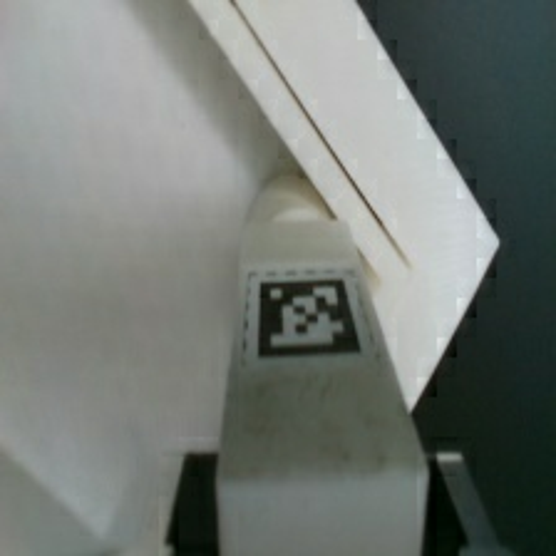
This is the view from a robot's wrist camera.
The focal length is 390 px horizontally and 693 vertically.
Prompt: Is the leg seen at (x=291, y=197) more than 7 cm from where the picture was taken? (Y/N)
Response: Y

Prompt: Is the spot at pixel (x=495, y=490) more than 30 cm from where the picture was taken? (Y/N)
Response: N

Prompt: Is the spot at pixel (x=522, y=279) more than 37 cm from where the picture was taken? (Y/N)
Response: N

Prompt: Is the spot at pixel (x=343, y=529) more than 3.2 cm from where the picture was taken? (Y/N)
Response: Y

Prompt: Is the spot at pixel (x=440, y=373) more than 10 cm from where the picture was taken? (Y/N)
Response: Y

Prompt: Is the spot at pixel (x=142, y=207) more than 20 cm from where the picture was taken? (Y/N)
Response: N

